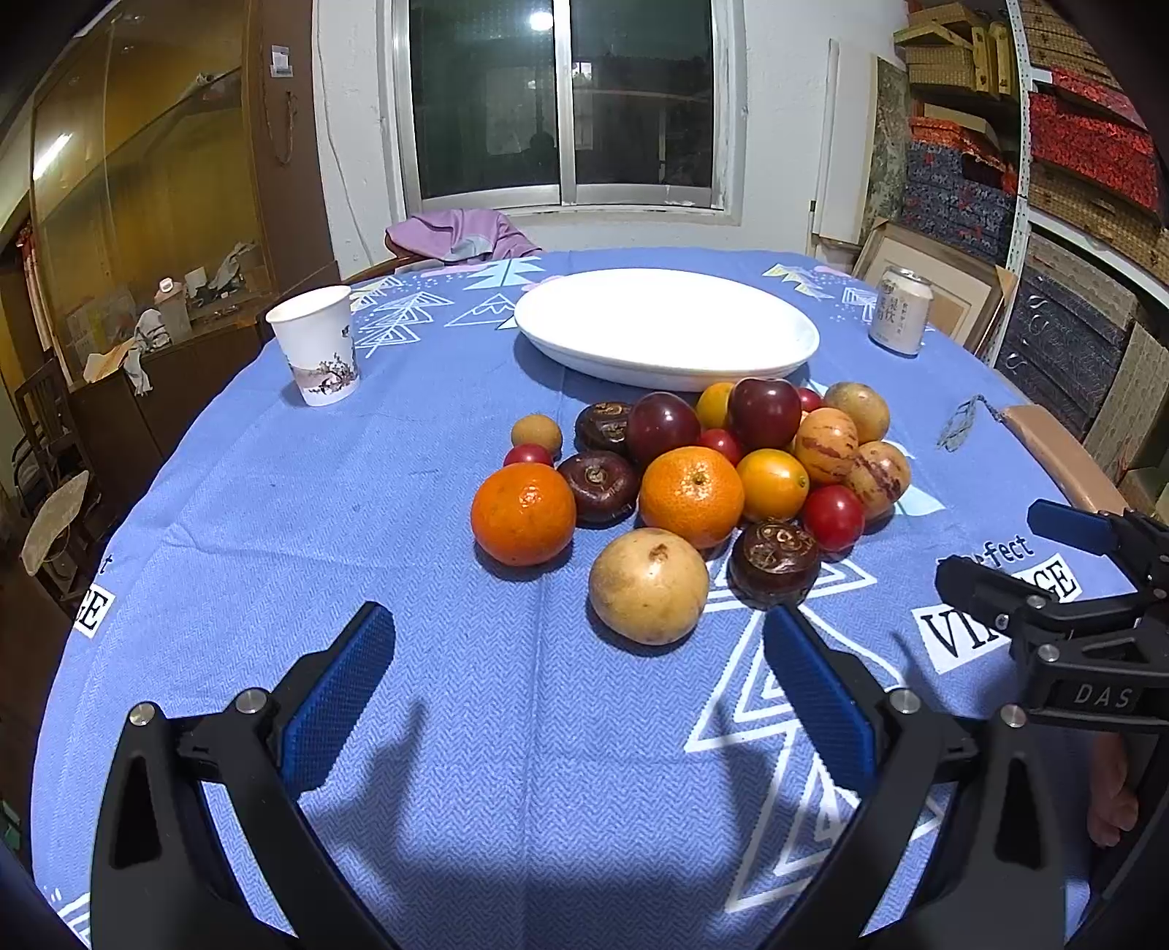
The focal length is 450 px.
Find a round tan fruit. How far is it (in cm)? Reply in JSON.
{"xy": [647, 582], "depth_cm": 15.3}
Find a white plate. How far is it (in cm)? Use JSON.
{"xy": [684, 331], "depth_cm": 38.5}
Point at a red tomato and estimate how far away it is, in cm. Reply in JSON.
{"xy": [834, 512], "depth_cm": 18.7}
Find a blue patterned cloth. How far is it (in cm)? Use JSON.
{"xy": [533, 783], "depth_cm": 12.4}
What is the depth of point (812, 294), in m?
0.515
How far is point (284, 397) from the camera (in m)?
0.331
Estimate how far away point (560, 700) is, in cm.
15.0
